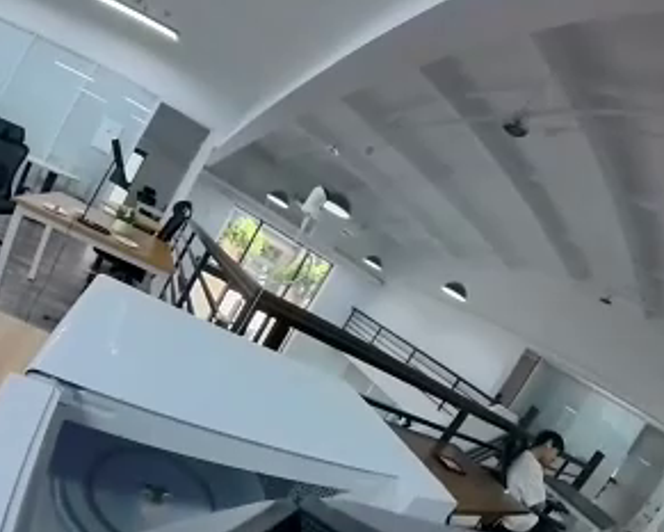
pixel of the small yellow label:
no small yellow label visible
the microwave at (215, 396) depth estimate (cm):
27
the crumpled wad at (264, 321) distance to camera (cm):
not in this picture
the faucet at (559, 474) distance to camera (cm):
faucet not found
